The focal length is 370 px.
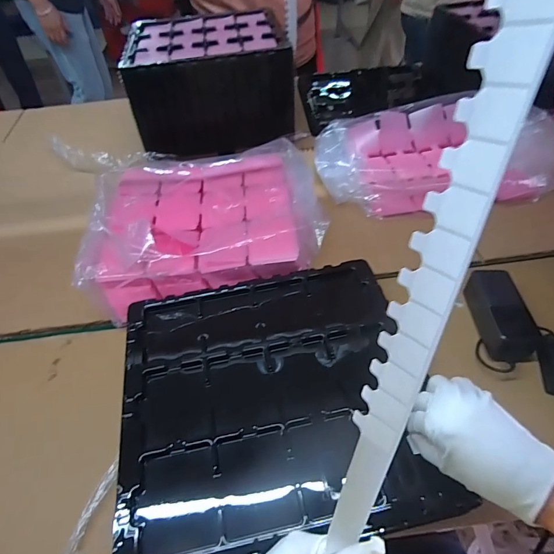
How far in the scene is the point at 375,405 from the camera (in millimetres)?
229

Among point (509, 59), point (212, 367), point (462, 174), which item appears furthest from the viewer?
point (212, 367)

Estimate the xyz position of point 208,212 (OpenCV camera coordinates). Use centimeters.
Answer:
(-12.8, -12.0, 67.6)

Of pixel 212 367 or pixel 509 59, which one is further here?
pixel 212 367

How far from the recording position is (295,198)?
657 mm

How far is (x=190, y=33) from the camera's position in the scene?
3.038ft

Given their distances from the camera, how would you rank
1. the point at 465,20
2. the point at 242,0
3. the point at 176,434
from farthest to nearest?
the point at 242,0, the point at 465,20, the point at 176,434

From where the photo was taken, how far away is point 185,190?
28.66 inches

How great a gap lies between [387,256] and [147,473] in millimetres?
497

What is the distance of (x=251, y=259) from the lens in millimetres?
587

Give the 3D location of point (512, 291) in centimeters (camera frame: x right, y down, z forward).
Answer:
(34.3, 2.1, 55.4)

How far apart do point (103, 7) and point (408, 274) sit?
8.654ft

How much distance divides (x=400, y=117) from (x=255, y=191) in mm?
445

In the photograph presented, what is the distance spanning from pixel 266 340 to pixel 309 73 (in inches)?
47.45

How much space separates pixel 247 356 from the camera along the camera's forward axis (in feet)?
1.628

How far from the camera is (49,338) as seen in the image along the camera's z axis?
0.585 meters

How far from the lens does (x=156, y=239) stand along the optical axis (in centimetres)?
56.9

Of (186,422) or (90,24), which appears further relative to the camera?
(90,24)

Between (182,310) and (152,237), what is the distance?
0.424ft

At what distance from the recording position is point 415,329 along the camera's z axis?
0.199 m

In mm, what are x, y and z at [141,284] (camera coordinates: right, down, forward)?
(-220, 12, 588)

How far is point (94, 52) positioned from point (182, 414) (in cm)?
216.8
